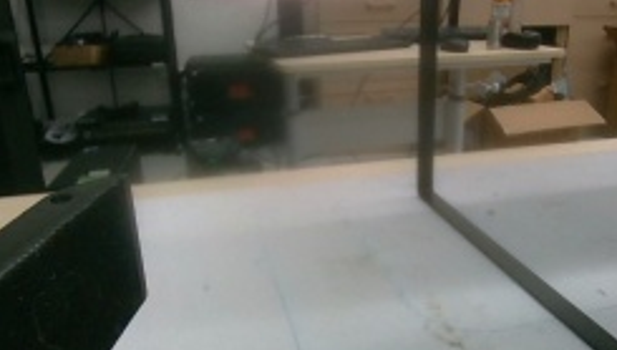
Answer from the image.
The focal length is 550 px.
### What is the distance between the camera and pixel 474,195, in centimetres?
36.6cm

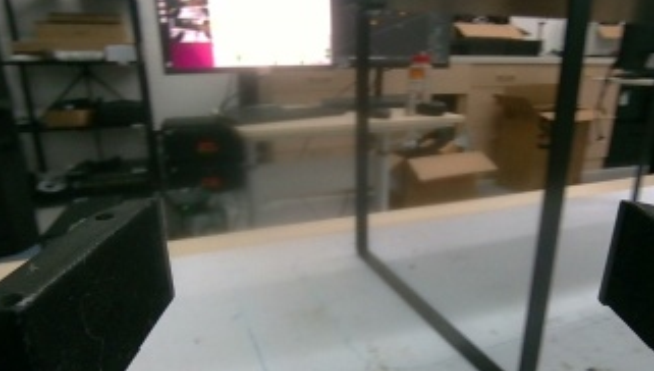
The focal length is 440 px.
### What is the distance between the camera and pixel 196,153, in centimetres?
256.7cm

